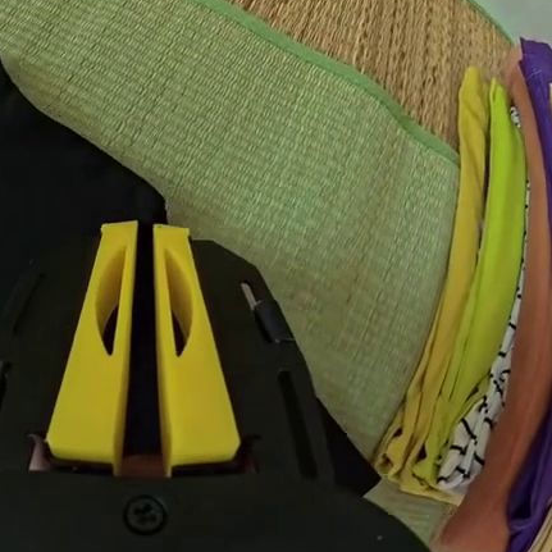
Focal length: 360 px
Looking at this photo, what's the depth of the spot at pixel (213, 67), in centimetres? 19.6
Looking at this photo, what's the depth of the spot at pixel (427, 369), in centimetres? 24.2
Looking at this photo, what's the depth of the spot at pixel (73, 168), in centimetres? 15.2
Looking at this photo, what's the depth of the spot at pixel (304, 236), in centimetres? 21.1
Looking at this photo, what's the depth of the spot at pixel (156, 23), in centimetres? 18.2
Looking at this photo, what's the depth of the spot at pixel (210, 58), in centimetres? 19.5
